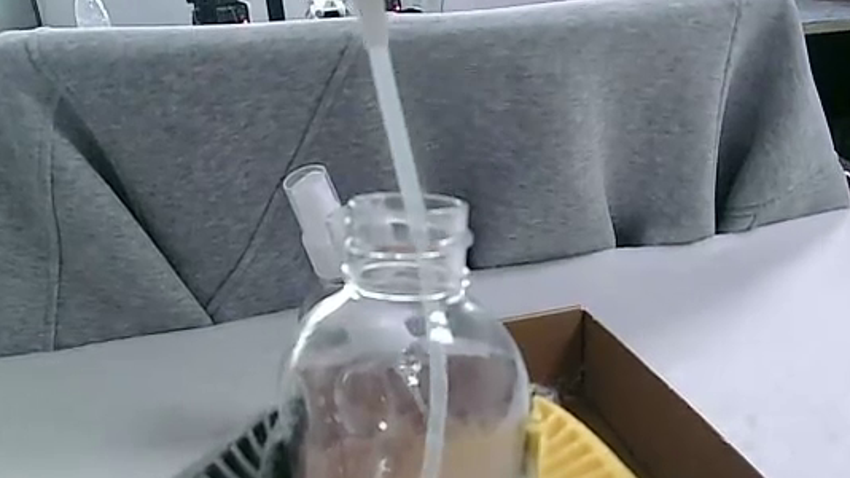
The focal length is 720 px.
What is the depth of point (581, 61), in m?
0.40
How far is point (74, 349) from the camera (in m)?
0.46
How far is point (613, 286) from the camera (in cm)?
47.7
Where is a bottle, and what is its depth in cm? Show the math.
Position in the image: (358, 372)
Edge pixels: (301, 420), (526, 420)
Size in the image = 526 − 301 = 225 px
Physical size ≈ 3.3 cm
Distance from the camera = focal length × physical size ÷ size in the image = 720 × 3.3 ÷ 225 = 10.6 cm
